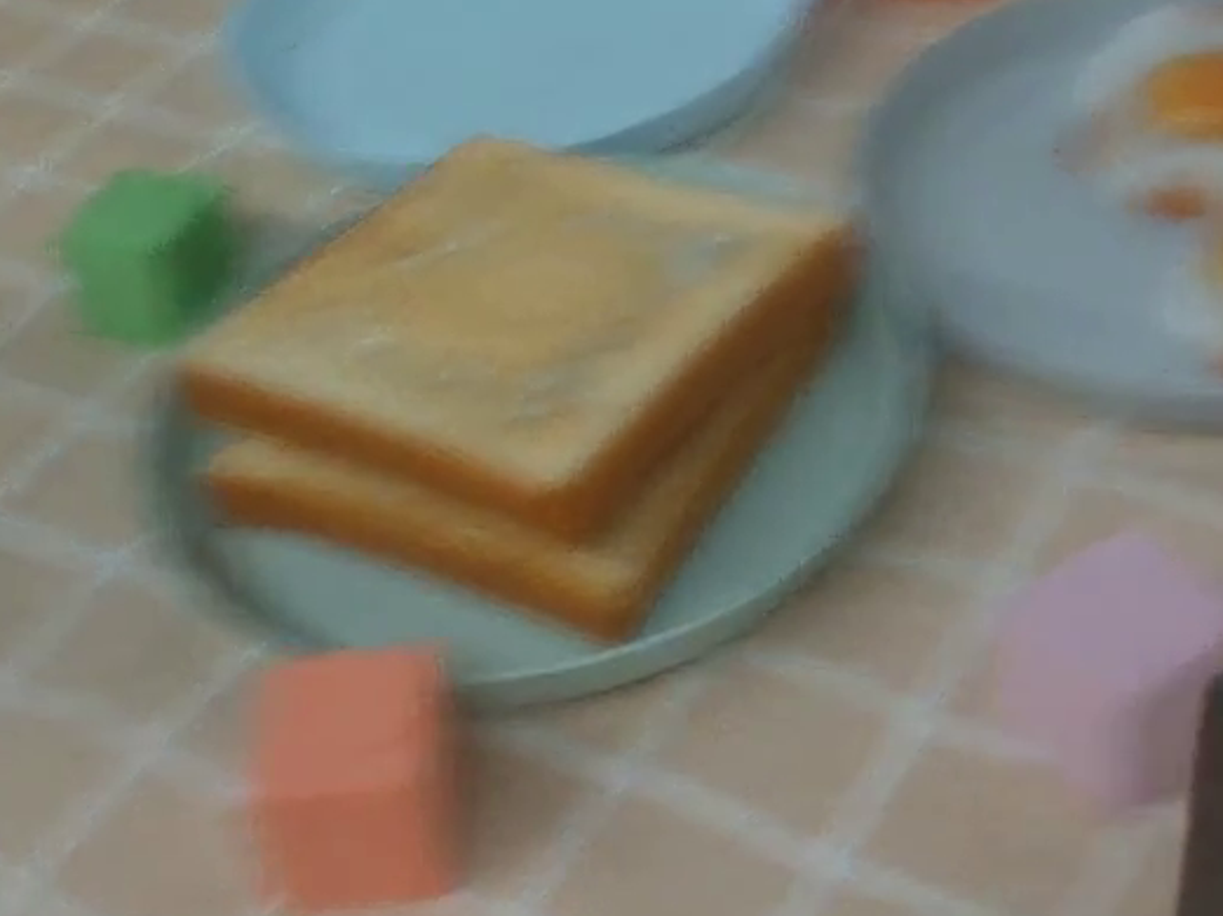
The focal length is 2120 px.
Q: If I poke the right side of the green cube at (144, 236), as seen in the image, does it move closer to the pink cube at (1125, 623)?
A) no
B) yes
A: A)
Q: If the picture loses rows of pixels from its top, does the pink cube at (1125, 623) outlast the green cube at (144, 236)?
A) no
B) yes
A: B)
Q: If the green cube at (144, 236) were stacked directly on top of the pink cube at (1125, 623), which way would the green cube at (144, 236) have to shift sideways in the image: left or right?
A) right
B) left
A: A)
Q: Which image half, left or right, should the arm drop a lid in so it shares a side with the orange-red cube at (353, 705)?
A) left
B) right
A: A)
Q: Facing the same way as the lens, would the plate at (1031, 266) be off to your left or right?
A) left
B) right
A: B)
